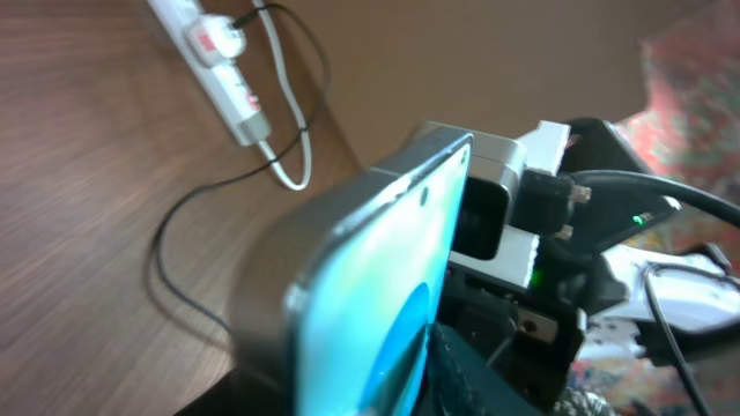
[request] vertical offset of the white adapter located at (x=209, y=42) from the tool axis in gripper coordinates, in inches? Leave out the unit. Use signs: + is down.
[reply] -2.3
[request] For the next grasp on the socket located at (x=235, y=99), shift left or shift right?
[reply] left
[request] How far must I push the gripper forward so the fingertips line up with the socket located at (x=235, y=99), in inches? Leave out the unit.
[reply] 15.5
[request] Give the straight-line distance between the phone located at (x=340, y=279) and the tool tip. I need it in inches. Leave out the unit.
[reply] 2.0
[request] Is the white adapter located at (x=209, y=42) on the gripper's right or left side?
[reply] left
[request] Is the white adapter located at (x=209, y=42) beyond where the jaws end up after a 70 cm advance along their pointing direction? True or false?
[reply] False.
